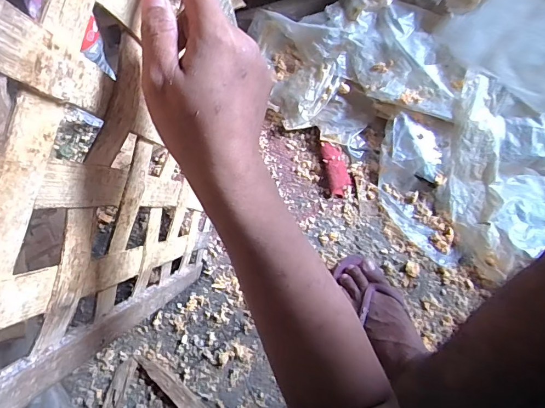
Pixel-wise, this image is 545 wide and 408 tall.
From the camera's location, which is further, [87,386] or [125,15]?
[87,386]

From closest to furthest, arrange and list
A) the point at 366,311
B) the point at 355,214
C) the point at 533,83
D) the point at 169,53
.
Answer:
the point at 169,53, the point at 533,83, the point at 366,311, the point at 355,214

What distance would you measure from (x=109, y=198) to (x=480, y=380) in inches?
13.39

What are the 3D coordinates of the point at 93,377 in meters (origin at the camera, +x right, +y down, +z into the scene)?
(-0.266, 0.256, 0.569)

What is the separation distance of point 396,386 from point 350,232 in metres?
0.26

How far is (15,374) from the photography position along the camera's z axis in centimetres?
22.3

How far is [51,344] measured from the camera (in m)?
0.26

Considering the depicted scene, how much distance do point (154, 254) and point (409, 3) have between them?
74.3 centimetres

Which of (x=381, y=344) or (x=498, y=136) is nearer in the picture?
(x=381, y=344)

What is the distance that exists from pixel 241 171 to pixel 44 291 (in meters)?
0.14

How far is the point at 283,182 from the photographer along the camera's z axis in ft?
2.42

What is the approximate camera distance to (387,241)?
724 mm

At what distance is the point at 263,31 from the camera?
32.18 inches

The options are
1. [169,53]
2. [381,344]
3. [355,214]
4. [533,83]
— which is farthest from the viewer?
[355,214]

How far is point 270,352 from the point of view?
315 mm

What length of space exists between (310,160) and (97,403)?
0.54 metres

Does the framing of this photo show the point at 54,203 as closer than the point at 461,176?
Yes

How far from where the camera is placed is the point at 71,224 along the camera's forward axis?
245 mm

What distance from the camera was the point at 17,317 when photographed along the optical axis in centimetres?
21.1

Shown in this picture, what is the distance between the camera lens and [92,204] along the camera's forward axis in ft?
0.87

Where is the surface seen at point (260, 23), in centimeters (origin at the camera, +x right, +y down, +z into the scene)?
(-2.7, -38.7, 81.4)

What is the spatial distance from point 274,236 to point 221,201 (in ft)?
0.14

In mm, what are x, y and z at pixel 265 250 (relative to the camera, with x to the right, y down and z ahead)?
(-5, 30, 251)
